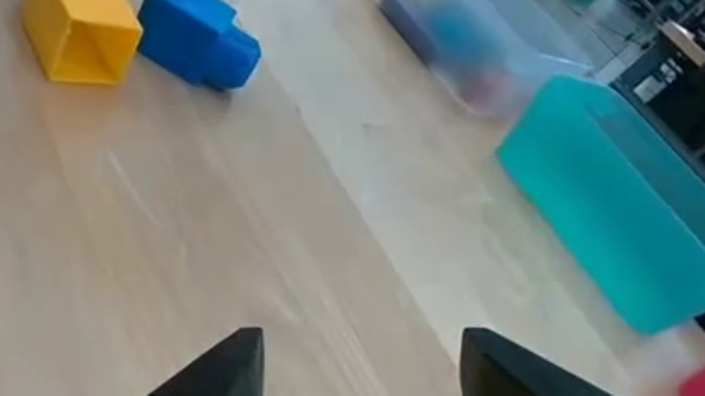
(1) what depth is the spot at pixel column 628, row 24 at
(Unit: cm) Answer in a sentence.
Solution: Looking through the camera, the spot at pixel column 628, row 24 is about 458.8 cm away.
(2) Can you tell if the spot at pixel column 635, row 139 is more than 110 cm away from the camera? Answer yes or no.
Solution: No.
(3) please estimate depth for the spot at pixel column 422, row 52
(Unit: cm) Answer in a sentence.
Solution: The depth of the spot at pixel column 422, row 52 is 50.4 cm.
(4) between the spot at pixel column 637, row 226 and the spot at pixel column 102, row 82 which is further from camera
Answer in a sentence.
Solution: Checking the spot at pixel column 637, row 226 against the spot at pixel column 102, row 82, the farther from the camera turns out to be the spot at pixel column 637, row 226.
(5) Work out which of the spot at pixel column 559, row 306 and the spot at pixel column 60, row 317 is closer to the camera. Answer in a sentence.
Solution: Of the spot at pixel column 60, row 317 and the spot at pixel column 559, row 306, the one nearer the lens is the spot at pixel column 60, row 317.
